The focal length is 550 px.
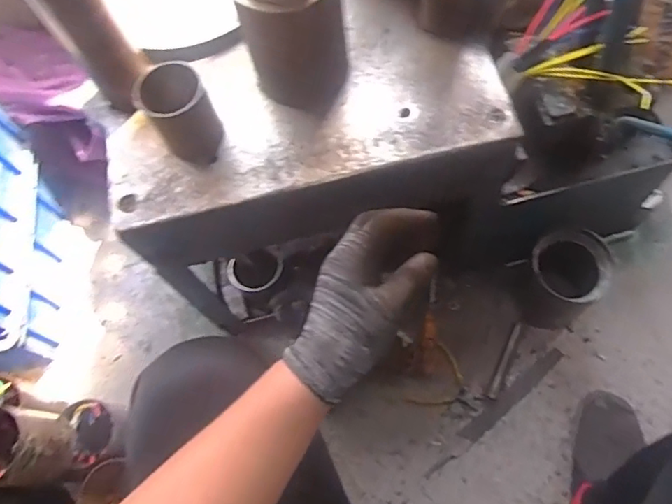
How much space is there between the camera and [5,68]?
1037 mm

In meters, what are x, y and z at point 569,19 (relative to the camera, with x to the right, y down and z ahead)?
(0.300, -0.298, 0.665)

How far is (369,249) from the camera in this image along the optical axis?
447 mm

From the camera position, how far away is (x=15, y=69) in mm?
1060

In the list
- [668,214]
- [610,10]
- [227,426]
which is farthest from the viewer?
[668,214]

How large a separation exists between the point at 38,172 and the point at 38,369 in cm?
34.4

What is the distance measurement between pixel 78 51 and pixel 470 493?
807mm

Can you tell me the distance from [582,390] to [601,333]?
0.108m

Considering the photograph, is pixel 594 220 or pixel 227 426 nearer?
pixel 227 426

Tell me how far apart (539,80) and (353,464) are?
2.119 feet

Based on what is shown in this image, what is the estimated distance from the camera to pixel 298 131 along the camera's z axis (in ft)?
2.088

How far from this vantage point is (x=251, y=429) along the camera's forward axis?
43.1 centimetres

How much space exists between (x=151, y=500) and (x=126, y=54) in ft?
1.444

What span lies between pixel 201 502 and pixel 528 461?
63.2 centimetres

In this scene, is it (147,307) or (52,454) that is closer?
(52,454)

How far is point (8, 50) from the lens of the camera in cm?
106.0

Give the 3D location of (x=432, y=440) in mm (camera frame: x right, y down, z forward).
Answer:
(157, 295, 909)

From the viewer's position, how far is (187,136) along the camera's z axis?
59.7 cm

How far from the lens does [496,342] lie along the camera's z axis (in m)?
0.924

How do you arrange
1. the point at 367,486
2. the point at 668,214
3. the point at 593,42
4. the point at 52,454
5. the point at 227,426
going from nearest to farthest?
the point at 227,426
the point at 593,42
the point at 52,454
the point at 367,486
the point at 668,214

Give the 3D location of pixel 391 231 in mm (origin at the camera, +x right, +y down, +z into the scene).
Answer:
(47, -19, 454)

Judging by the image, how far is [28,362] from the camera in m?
0.951

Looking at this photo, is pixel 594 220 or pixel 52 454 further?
pixel 594 220
